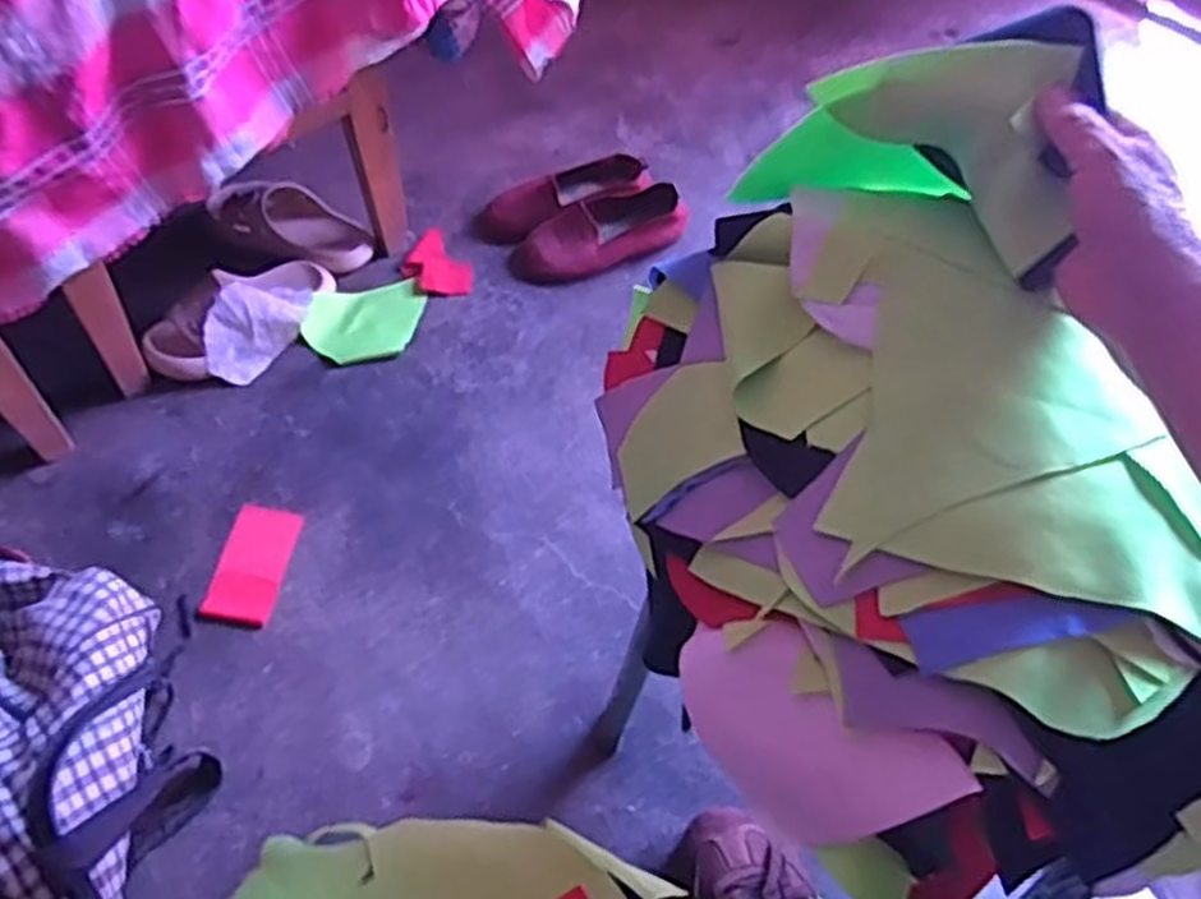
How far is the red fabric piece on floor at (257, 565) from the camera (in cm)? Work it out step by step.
Endpoints: (273, 508), (232, 623)
Real size: about 11.6 cm
Size in pixels = sqrt((273 - 232)^2 + (623 - 508)^2) = 122 px
Focal length: about 970 px
Depth = focal length * real size / size in pixels = 970 * 11.6 / 122 = 92.2 cm
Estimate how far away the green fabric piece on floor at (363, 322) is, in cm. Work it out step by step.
Endpoints: (299, 329), (425, 310)
Real size: about 14.4 cm
Size in pixels = sqrt((425 - 299)^2 + (329 - 310)^2) = 127 px
Depth = focal length * real size / size in pixels = 970 * 14.4 / 127 = 110.0 cm
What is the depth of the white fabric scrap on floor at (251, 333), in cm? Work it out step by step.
Endpoints: (203, 329), (301, 329)
Real size: about 10.7 cm
Size in pixels = 301 - 203 = 98 px
Depth = focal length * real size / size in pixels = 970 * 10.7 / 98 = 105.9 cm
